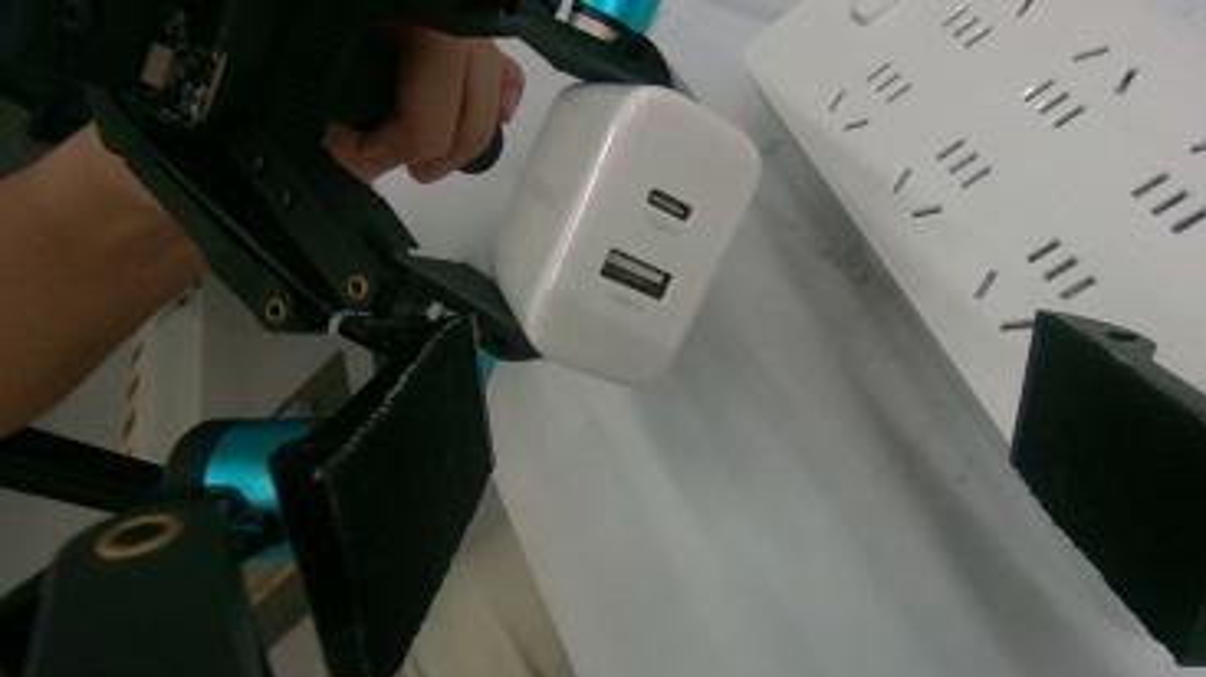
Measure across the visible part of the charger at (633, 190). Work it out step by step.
True span ≈ 4.8 cm
Edge pixels: (552, 357), (679, 97)
Span in the image = sqrt((679 - 552)^2 + (357 - 97)^2) = 289 px
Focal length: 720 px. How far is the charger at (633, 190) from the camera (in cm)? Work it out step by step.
Depth = focal length * true span / span in the image = 720 * 4.8 / 289 = 12.0 cm
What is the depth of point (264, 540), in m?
0.079
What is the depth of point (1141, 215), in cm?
15.4
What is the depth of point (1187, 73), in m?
0.162
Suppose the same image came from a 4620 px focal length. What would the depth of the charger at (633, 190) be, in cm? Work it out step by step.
Depth = focal length * true span / span in the image = 4620 * 4.8 / 289 = 76.7 cm
